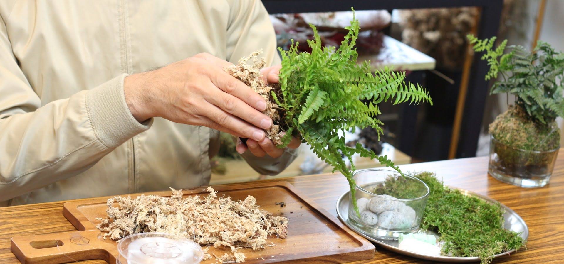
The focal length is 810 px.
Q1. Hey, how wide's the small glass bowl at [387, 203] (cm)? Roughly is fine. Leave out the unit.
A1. 10

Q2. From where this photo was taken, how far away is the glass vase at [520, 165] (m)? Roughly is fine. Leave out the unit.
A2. 1.22

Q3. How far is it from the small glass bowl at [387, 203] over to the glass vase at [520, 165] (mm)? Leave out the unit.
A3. 319

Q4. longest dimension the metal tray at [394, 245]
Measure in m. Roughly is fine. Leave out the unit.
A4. 0.25

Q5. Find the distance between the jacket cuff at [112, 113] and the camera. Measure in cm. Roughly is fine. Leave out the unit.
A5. 102

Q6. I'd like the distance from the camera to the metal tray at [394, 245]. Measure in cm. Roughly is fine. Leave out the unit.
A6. 100

